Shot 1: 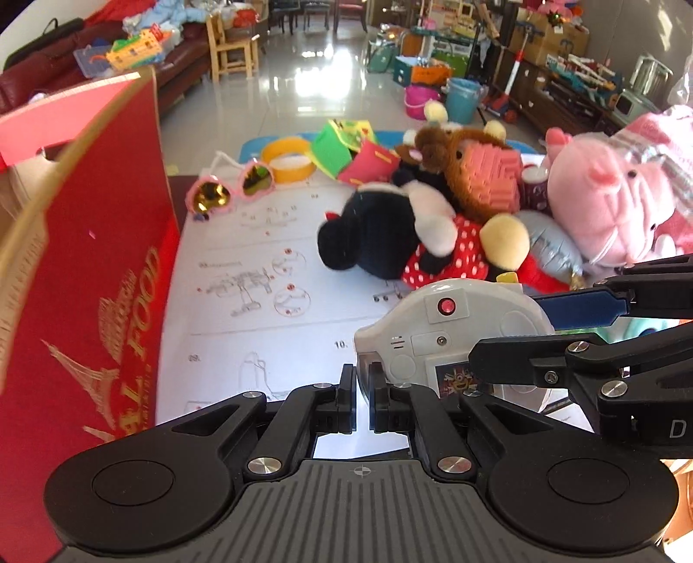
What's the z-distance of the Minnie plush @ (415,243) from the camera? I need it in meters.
approximately 0.266 m
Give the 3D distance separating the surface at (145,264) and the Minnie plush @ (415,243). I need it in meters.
approximately 0.256 m
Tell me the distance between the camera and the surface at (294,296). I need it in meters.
approximately 0.311 m
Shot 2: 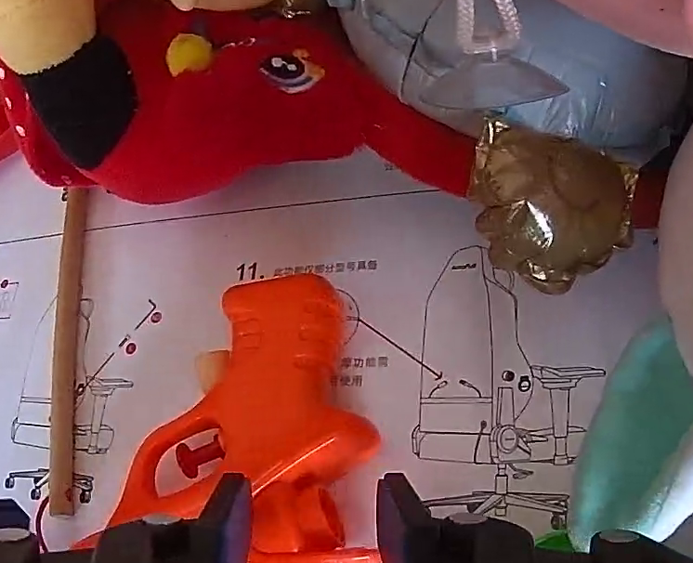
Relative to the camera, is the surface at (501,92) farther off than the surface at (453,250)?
nope
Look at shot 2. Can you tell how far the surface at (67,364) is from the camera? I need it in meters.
approximately 0.233 m
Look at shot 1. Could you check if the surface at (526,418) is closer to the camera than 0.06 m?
nope
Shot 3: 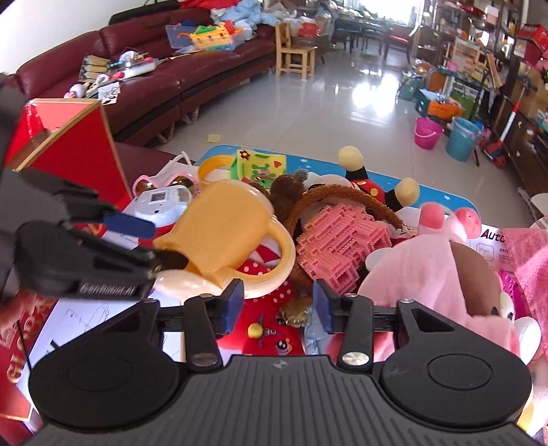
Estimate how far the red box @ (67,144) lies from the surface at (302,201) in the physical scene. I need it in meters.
approximately 0.318 m
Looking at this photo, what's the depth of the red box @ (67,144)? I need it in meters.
approximately 0.251 m
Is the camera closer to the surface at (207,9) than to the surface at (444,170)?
nope
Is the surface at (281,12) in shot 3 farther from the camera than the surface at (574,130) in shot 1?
yep
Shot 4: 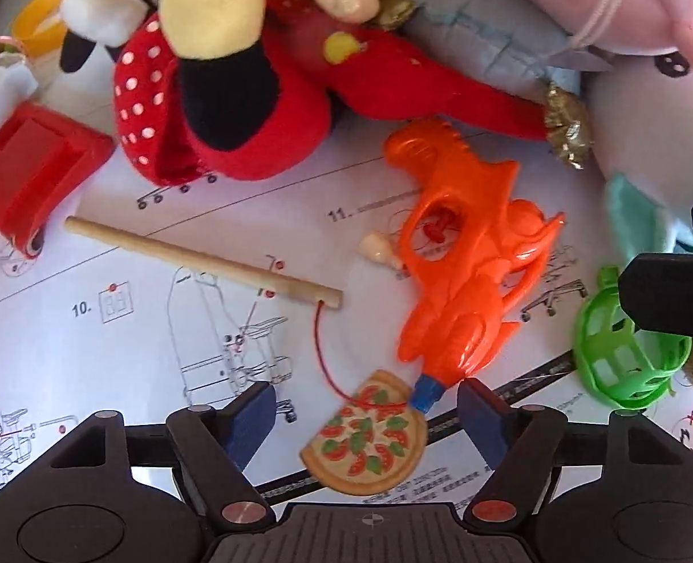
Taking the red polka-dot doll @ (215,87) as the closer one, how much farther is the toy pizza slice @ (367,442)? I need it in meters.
approximately 0.029 m
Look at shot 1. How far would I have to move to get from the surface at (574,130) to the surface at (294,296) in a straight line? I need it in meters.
approximately 1.828 m
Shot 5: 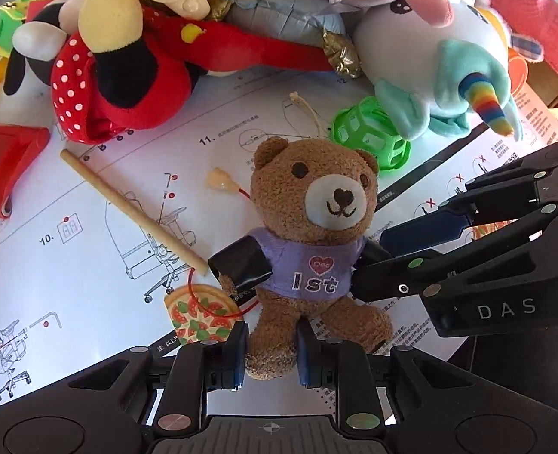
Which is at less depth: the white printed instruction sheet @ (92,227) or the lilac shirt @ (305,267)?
the lilac shirt
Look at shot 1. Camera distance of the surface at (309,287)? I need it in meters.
approximately 0.319 m
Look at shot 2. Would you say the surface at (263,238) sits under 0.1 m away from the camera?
nope
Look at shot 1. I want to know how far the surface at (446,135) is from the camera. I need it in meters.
approximately 0.308 m
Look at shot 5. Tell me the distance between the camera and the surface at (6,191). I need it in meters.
approximately 0.172 m
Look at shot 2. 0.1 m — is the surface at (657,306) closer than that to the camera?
nope
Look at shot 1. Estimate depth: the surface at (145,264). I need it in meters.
approximately 0.266 m
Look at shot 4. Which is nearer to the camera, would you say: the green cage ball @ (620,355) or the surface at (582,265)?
the green cage ball @ (620,355)
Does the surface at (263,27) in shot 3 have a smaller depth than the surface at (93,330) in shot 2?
nope
